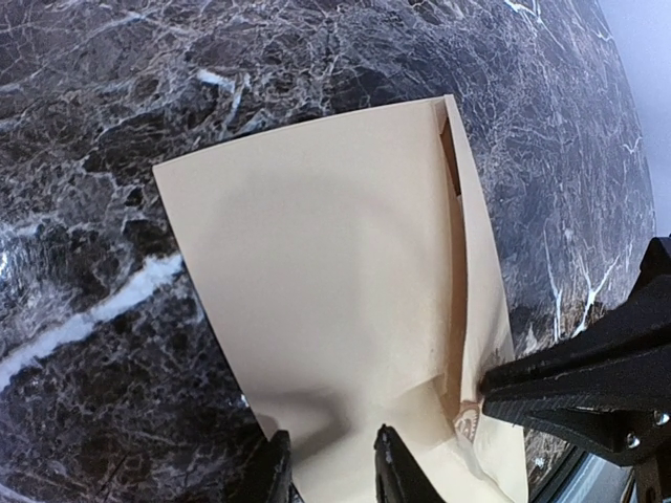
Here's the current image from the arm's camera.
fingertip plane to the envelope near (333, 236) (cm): 3.5
